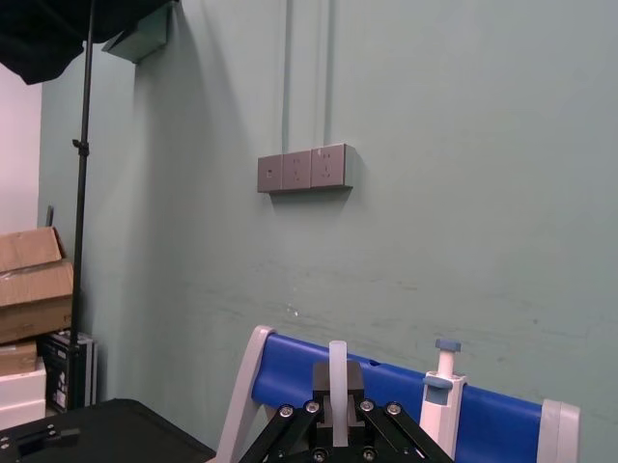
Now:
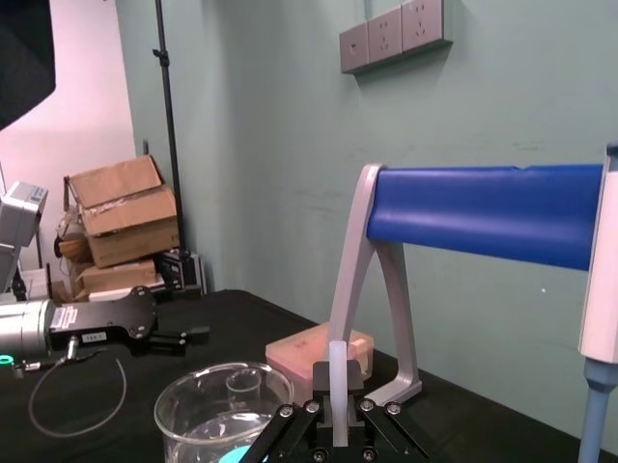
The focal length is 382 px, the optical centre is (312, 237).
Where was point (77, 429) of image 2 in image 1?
out of view
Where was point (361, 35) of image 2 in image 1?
[277, 164]
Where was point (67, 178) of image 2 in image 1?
out of view
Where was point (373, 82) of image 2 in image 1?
[285, 204]
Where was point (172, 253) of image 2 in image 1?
[61, 335]
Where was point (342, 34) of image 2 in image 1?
[260, 158]
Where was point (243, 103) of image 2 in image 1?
[162, 194]
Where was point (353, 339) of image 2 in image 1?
out of view
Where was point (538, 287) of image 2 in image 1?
hidden
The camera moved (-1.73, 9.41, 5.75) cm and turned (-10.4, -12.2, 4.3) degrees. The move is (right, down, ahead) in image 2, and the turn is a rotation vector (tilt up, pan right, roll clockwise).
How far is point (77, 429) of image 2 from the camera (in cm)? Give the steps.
In image 1: out of view, so can't triangulate
Estimated depth ≈ 41.5 cm
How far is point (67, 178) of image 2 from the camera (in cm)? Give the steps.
In image 1: out of view, so can't triangulate
Estimated depth ≈ 161.8 cm
